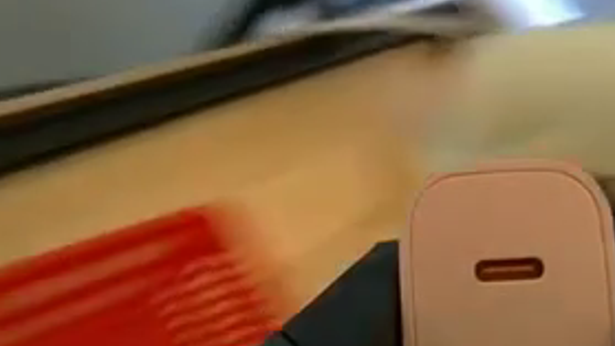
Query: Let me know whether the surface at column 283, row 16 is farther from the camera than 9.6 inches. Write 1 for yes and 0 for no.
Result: 1
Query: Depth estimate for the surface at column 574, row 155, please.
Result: Roughly 16.9 inches
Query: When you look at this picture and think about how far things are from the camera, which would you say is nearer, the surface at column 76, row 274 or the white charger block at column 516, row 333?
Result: The white charger block at column 516, row 333
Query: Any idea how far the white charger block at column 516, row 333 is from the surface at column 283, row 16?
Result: Roughly 17.5 inches
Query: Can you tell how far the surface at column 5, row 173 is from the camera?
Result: Roughly 13.4 inches
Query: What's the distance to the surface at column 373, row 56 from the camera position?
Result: Roughly 21.9 inches
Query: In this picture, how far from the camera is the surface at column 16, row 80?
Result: Roughly 56.2 inches
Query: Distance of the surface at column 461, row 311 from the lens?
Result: Roughly 3.3 inches
